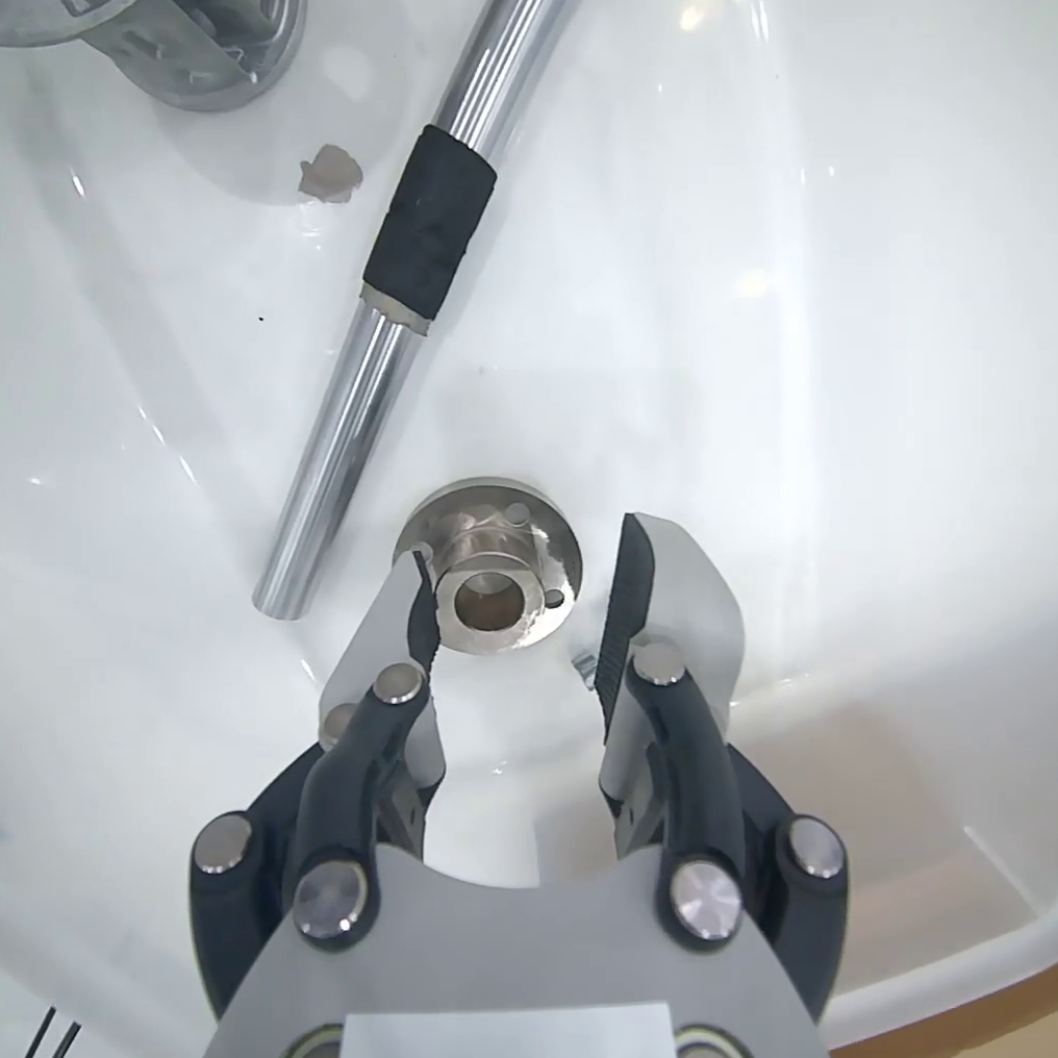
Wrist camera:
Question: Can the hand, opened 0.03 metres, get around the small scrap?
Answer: yep

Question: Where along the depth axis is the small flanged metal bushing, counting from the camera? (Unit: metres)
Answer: 0.143

